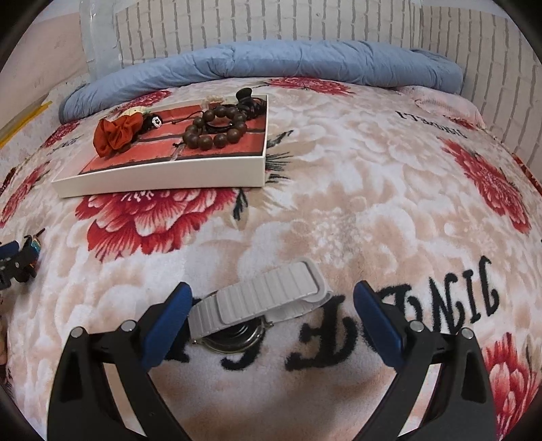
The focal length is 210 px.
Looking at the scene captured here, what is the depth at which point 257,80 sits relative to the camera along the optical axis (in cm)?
58.0

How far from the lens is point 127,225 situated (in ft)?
0.557

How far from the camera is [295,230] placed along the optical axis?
167 millimetres

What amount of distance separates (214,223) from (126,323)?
4.62 inches

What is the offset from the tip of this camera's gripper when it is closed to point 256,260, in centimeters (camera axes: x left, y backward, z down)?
(1.2, -1.9, -0.9)

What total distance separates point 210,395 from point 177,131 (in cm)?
35.1

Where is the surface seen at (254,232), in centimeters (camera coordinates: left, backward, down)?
(1.4, -16.7, 0.8)

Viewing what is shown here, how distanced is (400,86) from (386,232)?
79.6cm

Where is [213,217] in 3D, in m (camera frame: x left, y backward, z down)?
(0.051, -0.179, -0.005)

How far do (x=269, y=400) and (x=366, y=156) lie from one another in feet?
0.858

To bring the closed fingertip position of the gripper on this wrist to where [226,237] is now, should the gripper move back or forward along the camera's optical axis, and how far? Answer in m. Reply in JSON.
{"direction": "forward", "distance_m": 0.035}

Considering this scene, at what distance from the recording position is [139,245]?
0.509 feet

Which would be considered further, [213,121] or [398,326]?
[213,121]

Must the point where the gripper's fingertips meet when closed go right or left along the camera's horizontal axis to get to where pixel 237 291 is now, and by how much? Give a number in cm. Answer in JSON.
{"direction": "left", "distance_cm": 1.9}

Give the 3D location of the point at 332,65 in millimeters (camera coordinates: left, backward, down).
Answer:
(-216, -560, -553)

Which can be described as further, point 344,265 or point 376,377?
point 344,265

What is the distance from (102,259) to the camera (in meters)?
0.143

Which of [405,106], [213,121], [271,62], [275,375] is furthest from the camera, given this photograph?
[271,62]

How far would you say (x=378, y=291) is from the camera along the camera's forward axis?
12.3cm

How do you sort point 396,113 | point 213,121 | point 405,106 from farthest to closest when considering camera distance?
point 405,106 > point 396,113 > point 213,121

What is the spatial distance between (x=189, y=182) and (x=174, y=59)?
763mm

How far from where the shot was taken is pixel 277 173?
0.217m

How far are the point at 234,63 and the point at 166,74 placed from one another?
273 millimetres

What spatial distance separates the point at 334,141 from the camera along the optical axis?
0.258 m

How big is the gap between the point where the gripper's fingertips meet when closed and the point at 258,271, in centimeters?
1.7

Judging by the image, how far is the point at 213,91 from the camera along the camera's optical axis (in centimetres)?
47.3

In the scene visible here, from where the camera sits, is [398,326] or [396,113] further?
[396,113]
